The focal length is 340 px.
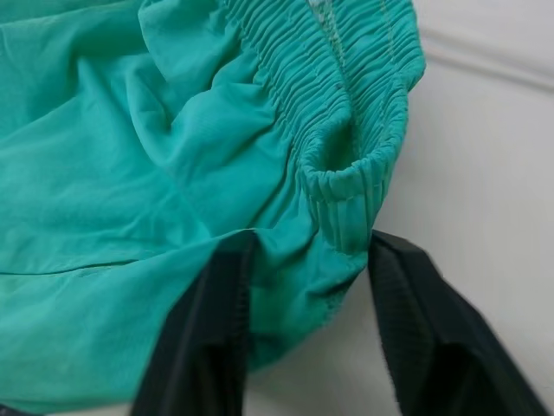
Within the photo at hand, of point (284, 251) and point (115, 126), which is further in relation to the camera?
point (115, 126)

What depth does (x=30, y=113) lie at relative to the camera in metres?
0.138

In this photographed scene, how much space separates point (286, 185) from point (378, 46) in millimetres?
49

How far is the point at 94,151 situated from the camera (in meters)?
0.125

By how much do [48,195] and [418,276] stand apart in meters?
0.119

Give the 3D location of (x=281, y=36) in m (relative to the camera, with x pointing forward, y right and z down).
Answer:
(0.115, 0.003, -0.058)

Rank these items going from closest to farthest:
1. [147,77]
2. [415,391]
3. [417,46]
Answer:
[415,391], [417,46], [147,77]

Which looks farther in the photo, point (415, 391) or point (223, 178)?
point (223, 178)

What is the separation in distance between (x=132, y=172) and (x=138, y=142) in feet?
0.041

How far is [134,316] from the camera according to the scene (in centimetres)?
9.2

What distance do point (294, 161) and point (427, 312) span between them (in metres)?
0.061

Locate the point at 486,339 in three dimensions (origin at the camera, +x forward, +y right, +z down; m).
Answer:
(0.062, 0.039, 0.024)

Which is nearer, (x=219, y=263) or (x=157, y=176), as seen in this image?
(x=219, y=263)

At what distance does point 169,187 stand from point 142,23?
6.5 cm

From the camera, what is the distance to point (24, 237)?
11.4cm

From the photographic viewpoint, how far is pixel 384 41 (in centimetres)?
9.9

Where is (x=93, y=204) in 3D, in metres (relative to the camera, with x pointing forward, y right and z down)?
(0.114, -0.060, -0.001)

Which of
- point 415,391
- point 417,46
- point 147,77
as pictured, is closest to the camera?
point 415,391

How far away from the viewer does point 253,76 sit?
12.2cm

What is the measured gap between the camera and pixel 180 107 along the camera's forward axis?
0.419 ft

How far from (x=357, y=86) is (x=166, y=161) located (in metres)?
0.064

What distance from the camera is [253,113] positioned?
4.61 inches

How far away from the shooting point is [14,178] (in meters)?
0.122
